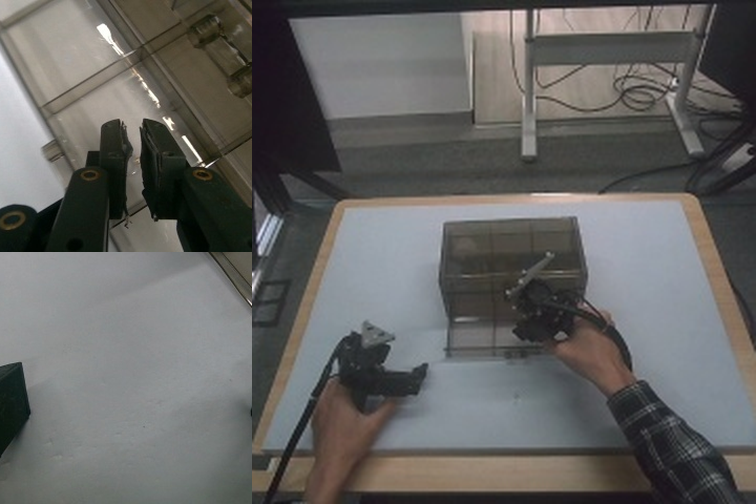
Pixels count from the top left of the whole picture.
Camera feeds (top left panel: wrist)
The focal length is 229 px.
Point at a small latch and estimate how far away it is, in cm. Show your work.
Location: (52, 150)
Opposite edges: (47, 142), (56, 160)
Size in the image = √((56 - 47)² + (160 - 142)²) = 20 px
Actual size ≈ 1.0 cm
Distance from the camera = focal length × actual size / size in the image = 229 × 1.0 / 20 = 11.4 cm
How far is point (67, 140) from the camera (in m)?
0.138
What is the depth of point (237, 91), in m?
0.084
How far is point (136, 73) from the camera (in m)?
0.145
